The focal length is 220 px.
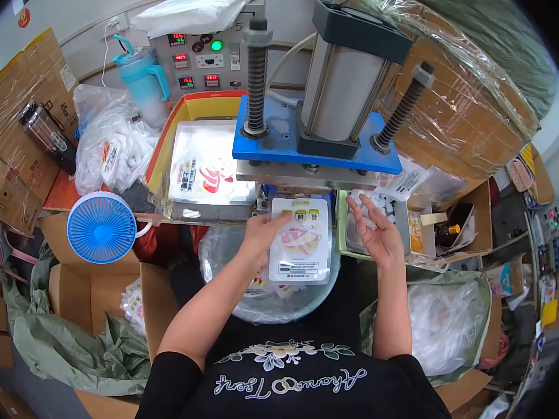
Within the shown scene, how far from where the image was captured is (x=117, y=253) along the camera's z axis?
379mm

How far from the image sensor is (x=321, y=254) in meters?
0.40

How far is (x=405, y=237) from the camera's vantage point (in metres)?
0.44

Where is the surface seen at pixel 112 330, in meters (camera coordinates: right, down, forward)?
(-0.749, 0.555, 0.634)

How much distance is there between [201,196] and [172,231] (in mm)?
623

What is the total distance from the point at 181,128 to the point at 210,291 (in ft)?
1.31

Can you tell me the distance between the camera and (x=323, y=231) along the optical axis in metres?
0.41

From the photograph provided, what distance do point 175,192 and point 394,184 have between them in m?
0.48

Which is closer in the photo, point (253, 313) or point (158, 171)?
point (158, 171)

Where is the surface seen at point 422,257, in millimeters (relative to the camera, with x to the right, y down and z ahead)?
(343, 111, 416)

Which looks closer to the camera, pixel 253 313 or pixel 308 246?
pixel 308 246

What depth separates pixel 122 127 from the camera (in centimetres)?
44.5

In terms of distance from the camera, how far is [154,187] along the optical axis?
15.72 inches

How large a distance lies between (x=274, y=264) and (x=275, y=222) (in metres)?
0.08

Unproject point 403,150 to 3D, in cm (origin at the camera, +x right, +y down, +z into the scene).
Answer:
(25.0, -11.8, 36.5)

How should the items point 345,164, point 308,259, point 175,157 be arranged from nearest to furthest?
point 345,164, point 308,259, point 175,157

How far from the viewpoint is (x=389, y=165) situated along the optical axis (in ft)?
0.89

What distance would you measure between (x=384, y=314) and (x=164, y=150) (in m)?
0.59

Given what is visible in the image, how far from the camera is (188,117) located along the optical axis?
0.55 metres

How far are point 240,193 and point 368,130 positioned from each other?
12.68 inches

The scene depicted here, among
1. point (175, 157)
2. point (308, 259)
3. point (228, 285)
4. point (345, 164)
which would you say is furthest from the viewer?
point (175, 157)

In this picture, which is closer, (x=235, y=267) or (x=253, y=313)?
(x=235, y=267)

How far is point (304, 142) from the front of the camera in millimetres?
239
